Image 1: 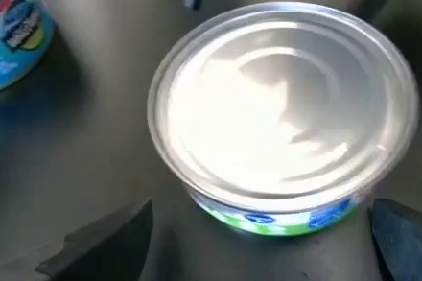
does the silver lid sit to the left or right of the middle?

right

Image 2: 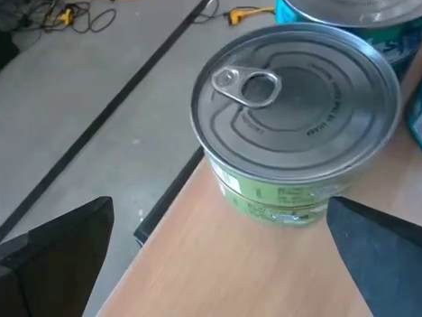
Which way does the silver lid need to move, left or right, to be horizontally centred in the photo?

left

